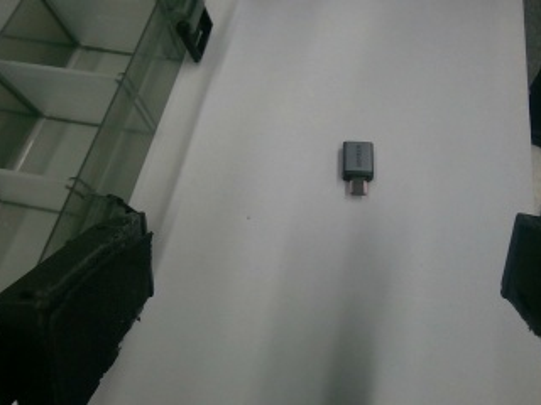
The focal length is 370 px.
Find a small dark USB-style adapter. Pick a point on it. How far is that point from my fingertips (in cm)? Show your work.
Where the fingertips would meet: at (325, 226), depth ≈ 11.4 cm
Small dark USB-style adapter: at (357, 156), depth ≈ 17.3 cm
Ahead = object depth − fingertip depth = 17.3 − 11.4 = 5.9 cm
Right of the fingertips ≈ 2.0 cm
Down from the fingertips ≈ -2.9 cm
Straight-line distance = √(ahead² + right² + down²) = √(5.9² + 2.0² + (-2.9)²) = 6.9 cm
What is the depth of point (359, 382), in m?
0.15
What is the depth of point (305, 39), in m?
0.21
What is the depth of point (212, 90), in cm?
19.8
